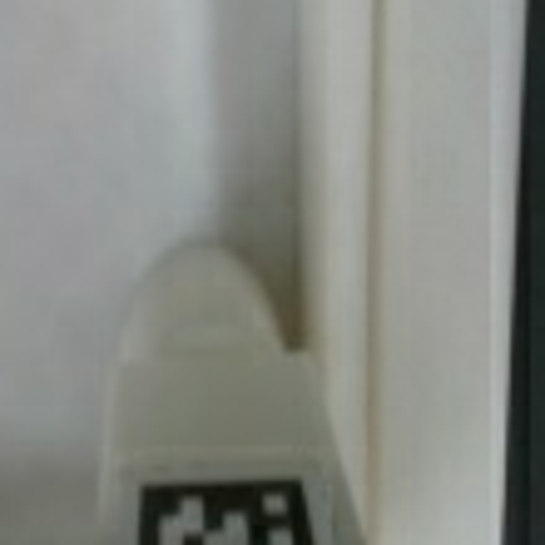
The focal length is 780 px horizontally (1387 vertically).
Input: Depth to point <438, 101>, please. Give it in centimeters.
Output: About 12.2cm from the camera.
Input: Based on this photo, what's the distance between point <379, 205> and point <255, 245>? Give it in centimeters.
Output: I get 3.2cm.
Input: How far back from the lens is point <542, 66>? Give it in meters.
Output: Looks like 0.156m.
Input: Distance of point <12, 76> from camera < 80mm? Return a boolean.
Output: false
